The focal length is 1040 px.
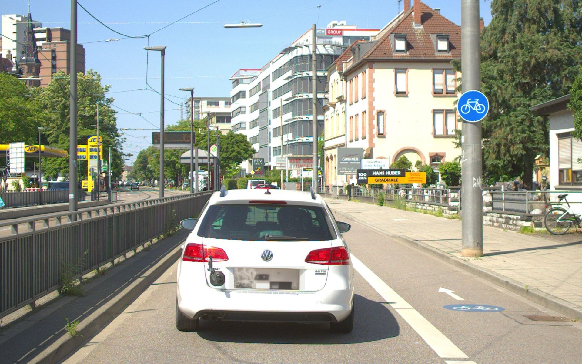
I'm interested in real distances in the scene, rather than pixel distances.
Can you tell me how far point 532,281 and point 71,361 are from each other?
9156 mm

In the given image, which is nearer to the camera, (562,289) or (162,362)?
(162,362)

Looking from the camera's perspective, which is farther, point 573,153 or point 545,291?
point 573,153

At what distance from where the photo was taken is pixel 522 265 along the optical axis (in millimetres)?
18273

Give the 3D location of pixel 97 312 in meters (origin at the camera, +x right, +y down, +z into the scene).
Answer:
(-2.14, 1.49, 11.62)

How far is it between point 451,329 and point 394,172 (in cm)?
6095

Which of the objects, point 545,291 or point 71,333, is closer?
point 71,333

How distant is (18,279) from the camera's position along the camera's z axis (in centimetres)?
996

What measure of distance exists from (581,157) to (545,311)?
16.5 m

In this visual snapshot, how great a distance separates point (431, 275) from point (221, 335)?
9.18m

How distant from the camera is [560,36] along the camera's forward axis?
45.7 metres

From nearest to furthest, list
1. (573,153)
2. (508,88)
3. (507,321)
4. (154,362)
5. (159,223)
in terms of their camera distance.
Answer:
(154,362), (507,321), (159,223), (573,153), (508,88)

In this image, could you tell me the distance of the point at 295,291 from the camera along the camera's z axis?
9.20 metres

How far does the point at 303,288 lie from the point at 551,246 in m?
15.4

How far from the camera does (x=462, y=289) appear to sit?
15.6 metres

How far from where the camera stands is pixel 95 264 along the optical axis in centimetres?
1425

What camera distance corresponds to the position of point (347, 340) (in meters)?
9.85

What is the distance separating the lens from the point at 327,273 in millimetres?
9191

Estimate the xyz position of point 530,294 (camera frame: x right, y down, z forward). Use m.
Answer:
(3.35, 1.61, 14.40)

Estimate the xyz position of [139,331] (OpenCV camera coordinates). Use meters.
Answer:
(-1.57, 1.59, 10.87)

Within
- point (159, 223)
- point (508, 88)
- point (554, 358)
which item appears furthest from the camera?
point (508, 88)

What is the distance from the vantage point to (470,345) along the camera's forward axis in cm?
1024

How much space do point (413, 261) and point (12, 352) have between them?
13.2 metres
